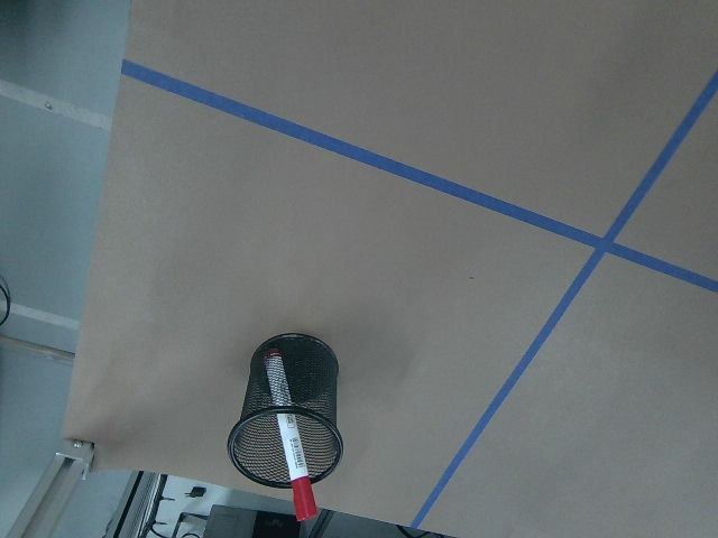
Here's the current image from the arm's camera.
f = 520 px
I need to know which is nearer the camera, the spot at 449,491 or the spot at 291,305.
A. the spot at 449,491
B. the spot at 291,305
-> B.
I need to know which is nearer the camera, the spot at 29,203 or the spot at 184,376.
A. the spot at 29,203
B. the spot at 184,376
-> B.
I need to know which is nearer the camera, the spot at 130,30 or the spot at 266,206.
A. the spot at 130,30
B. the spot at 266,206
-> A.
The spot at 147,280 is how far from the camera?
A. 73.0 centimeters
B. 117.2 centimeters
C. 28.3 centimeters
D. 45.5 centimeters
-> D.
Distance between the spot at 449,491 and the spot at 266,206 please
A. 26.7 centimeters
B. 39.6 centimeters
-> B.
